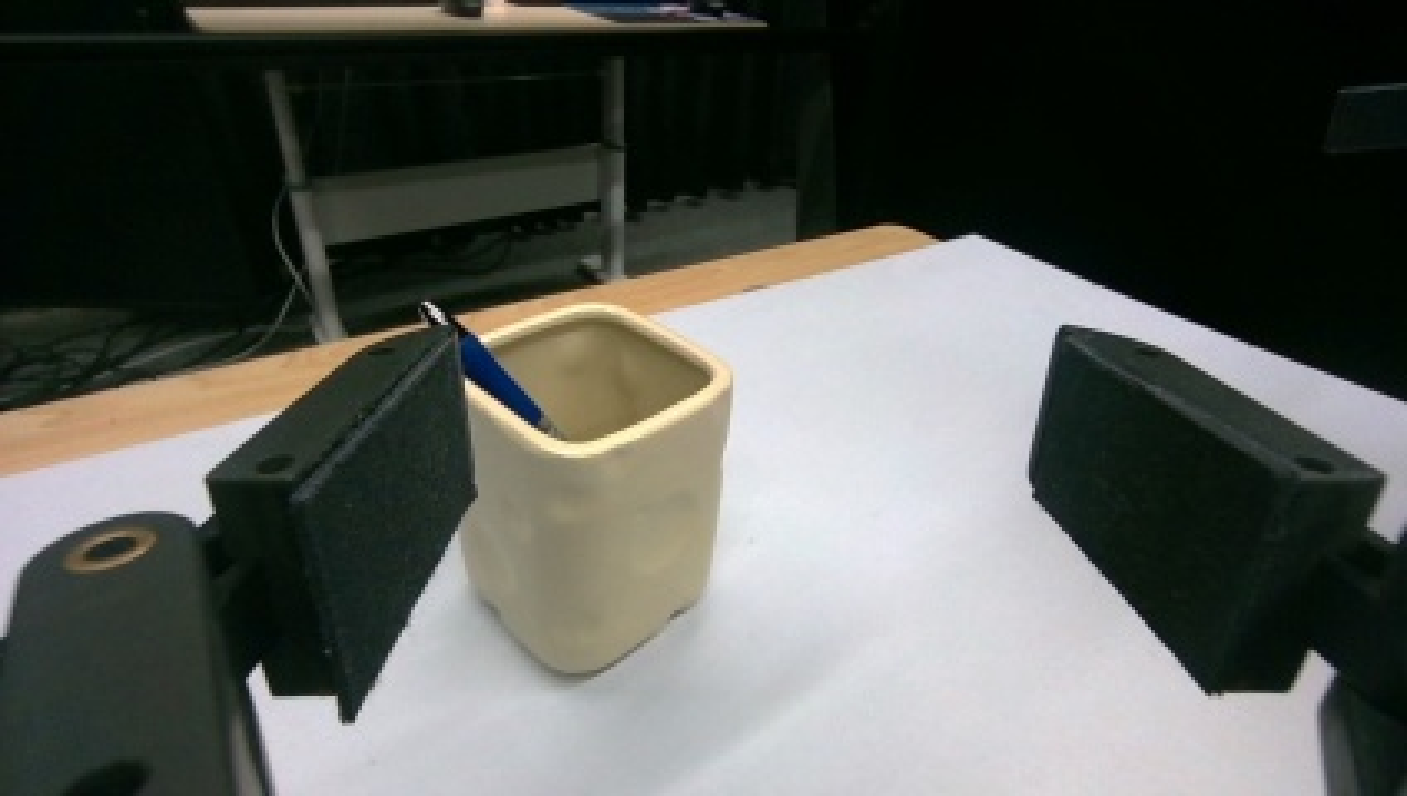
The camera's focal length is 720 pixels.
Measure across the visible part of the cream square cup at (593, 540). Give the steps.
Physical span ≈ 13.5 cm
Edges: (587, 672), (604, 308)
Span in pixels = √((604 - 587)² + (672 - 308)²) = 364 px
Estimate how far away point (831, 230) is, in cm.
167.1
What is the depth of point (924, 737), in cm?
25.3
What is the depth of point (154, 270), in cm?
159.8
